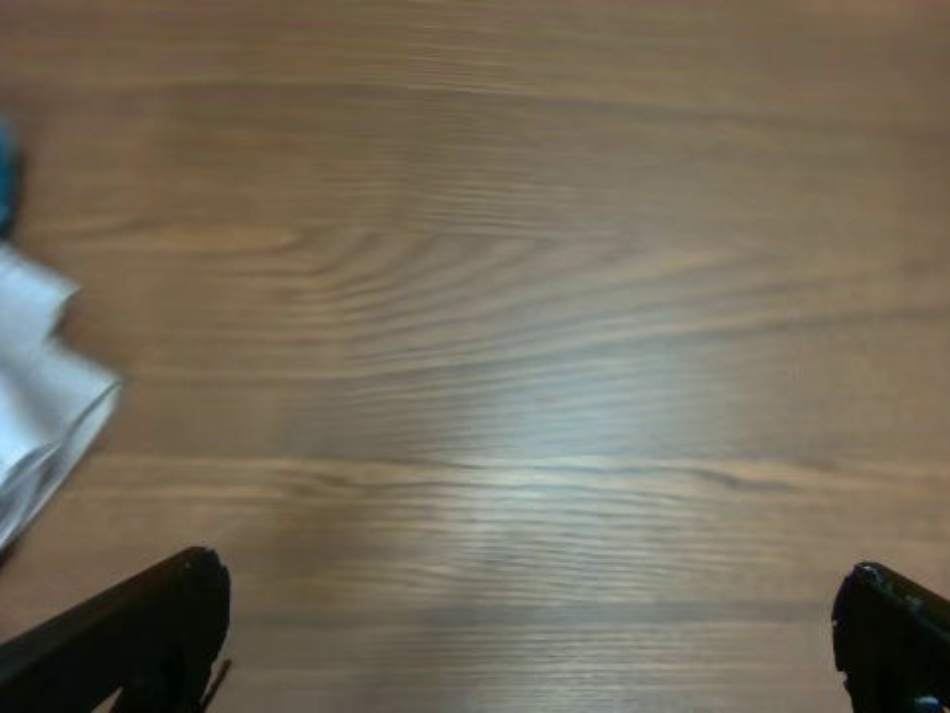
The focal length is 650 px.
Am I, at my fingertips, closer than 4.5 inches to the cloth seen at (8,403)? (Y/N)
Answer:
N
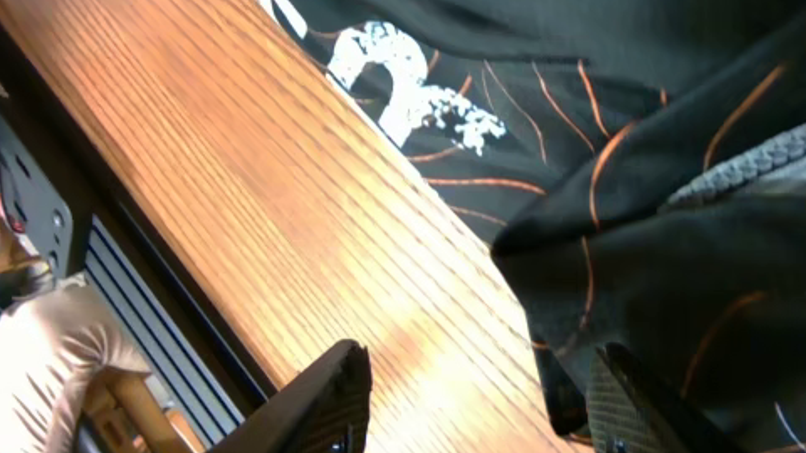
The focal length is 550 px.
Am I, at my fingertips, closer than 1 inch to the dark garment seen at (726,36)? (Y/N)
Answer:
N
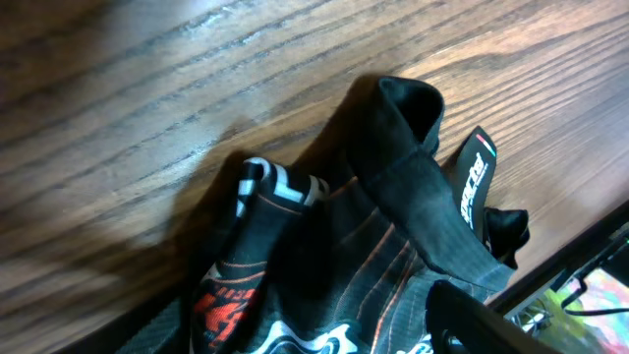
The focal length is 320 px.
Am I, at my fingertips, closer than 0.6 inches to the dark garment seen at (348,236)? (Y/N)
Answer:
N
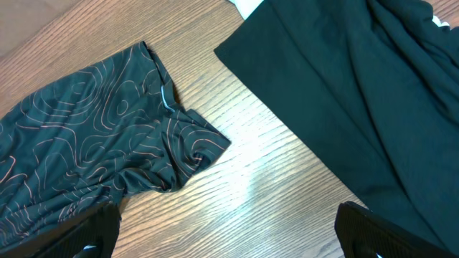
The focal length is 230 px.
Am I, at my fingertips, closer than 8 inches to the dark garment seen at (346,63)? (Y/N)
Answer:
N
